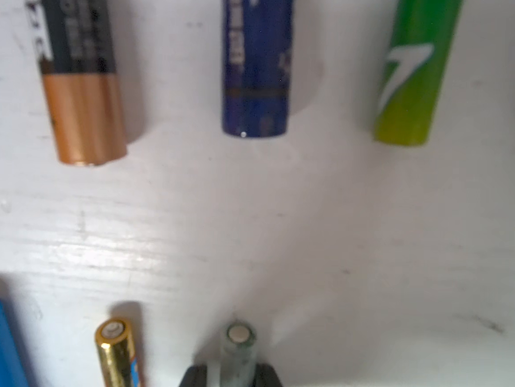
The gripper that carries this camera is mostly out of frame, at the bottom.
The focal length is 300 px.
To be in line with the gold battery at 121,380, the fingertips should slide 3.0 cm to the left.
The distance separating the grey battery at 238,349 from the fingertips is 2.2 cm.
